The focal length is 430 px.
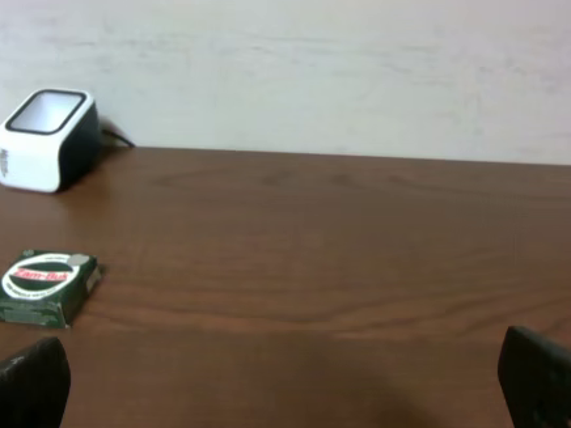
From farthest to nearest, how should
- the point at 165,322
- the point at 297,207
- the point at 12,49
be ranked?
the point at 12,49 → the point at 297,207 → the point at 165,322

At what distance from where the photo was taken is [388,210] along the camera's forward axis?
0.495m

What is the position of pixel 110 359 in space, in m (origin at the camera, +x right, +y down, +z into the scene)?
(-0.122, 0.101, 0.291)

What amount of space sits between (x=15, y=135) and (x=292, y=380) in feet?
1.337

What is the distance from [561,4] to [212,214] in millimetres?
499

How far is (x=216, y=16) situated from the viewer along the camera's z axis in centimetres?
52.7

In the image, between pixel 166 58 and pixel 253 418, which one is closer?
pixel 253 418

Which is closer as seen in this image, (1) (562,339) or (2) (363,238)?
(1) (562,339)

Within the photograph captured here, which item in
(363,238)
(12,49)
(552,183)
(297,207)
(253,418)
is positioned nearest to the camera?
(253,418)

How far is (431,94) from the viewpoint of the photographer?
584mm

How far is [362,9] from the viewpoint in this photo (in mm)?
529

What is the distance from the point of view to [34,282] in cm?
31.8

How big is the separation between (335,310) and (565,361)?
0.277 m

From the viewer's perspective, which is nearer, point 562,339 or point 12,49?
point 562,339

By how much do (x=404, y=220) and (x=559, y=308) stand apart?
168mm

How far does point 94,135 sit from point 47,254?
0.237 metres

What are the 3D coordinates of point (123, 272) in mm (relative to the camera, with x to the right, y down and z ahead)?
(-143, 52, 372)

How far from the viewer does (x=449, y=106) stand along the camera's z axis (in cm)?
59.3

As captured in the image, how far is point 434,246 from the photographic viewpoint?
0.436m

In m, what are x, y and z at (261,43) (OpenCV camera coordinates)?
(-0.031, -0.218, 0.544)

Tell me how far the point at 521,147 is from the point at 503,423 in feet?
1.543

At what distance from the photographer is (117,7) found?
1.701ft

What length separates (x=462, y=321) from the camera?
0.346 metres
